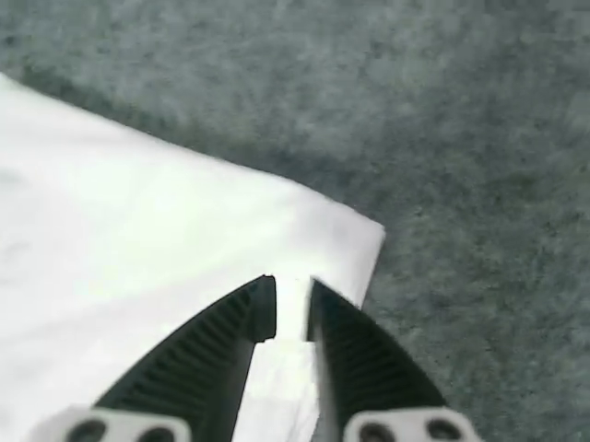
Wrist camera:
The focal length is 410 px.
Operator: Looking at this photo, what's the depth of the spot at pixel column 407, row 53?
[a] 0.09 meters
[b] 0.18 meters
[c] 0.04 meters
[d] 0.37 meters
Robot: b
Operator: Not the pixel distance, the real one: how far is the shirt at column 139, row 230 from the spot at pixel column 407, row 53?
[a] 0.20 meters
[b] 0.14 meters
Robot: b
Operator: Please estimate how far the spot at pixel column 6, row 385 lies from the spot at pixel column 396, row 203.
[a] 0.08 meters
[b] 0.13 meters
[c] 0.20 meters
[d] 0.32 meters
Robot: c
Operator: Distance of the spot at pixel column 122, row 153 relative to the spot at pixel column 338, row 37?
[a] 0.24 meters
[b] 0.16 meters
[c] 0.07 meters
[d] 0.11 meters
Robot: d
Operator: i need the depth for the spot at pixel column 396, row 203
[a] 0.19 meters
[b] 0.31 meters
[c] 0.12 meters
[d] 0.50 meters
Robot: a
